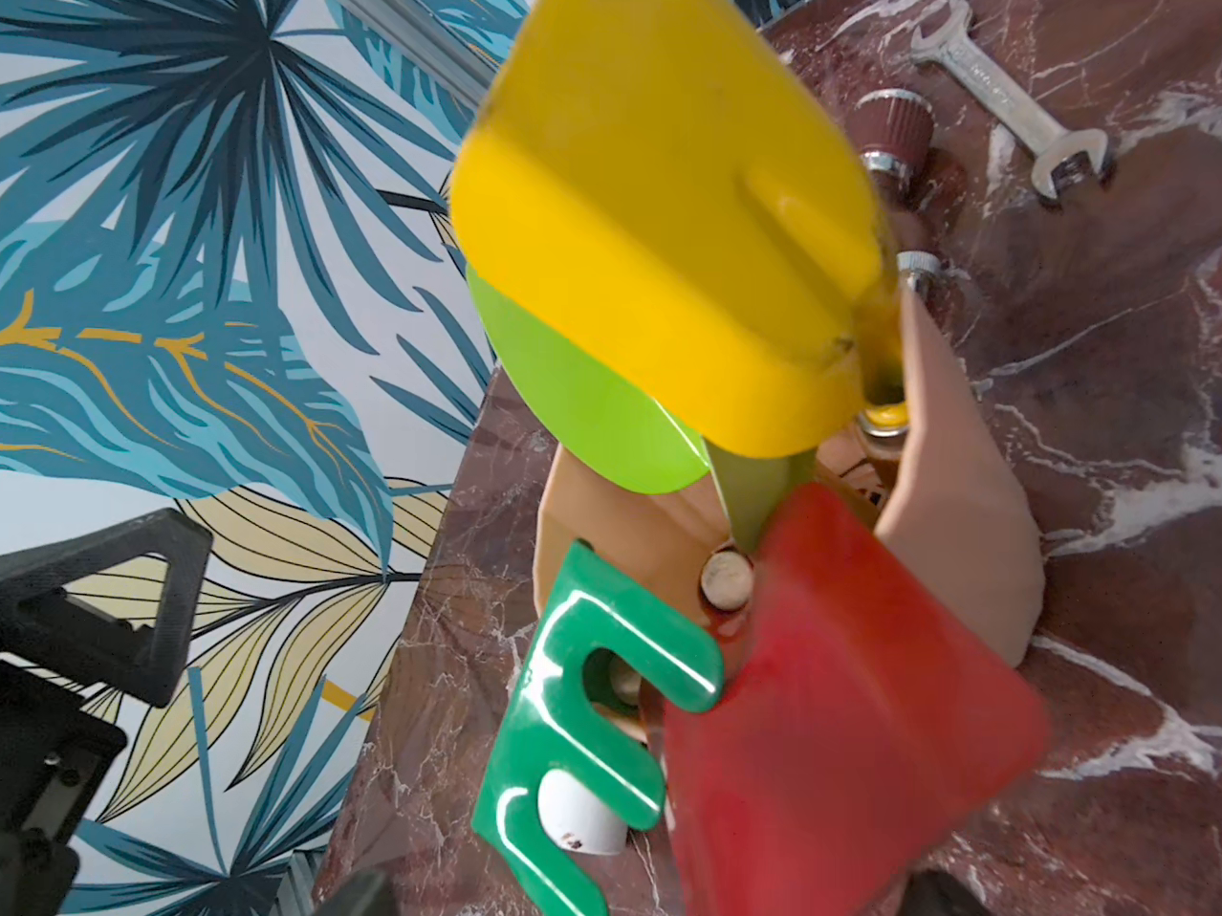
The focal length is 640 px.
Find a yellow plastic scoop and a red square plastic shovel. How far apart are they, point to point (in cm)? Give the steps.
Yellow plastic scoop: at (664, 204), depth ≈ 10.1 cm
Red square plastic shovel: at (867, 730), depth ≈ 9.0 cm
Gap across the image ≈ 7.9 cm
Depth gap = 10.1 - 9.0 = 1.1 cm
Distance = √(gap across the image² + depth gap²) = √(7.9² + 1.1²) = 8.0 cm
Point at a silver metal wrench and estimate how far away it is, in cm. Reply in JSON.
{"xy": [944, 49], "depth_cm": 31.0}
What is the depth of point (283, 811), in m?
0.629
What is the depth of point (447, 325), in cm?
67.0
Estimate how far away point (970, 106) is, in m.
0.296
